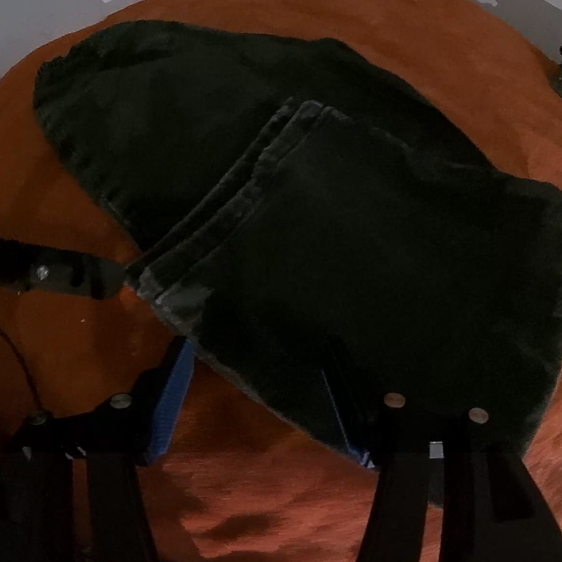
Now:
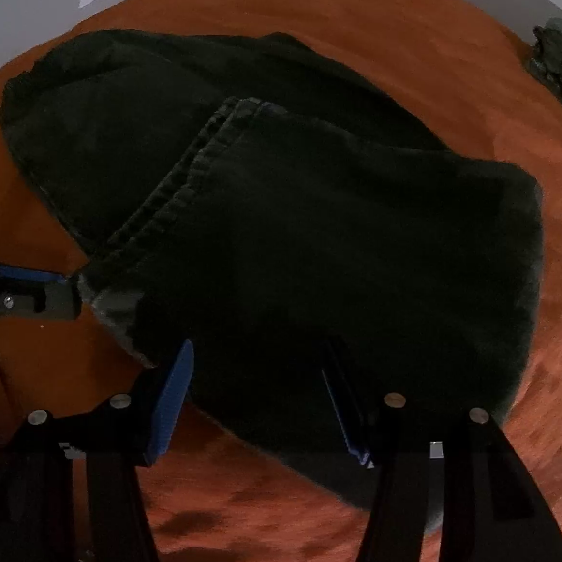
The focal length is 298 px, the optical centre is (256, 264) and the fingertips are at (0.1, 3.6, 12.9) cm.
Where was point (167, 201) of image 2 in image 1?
[232, 196]
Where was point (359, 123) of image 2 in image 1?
[411, 133]
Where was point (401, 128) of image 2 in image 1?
[448, 141]
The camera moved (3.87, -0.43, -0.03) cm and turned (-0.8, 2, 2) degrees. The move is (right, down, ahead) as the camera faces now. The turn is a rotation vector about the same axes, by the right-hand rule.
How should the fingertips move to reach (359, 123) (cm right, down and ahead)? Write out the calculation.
Match in image 1: (411, 133)
Lens distortion: too large to triangulate
Estimated depth ~ 21.6 cm
Right of the camera ~ 8.4 cm
Down from the camera ~ -11.7 cm
Offset = (right, down, depth) - fingertips = (8.4, -11.7, 21.6) - (0.1, 3.6, 12.9) = (8.3, -15.3, 8.7) cm
Is that point where the fingertips would close? no
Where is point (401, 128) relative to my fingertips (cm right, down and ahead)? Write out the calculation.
Match in image 1: (448, 141)
Lens distortion: too large to triangulate
Estimated depth ~ 21.3 cm
Right of the camera ~ 12.3 cm
Down from the camera ~ -11.5 cm
Offset = (right, down, depth) - fingertips = (12.3, -11.5, 21.3) - (0.1, 3.6, 12.9) = (12.2, -15.1, 8.4) cm
Is that point where the fingertips would close? no
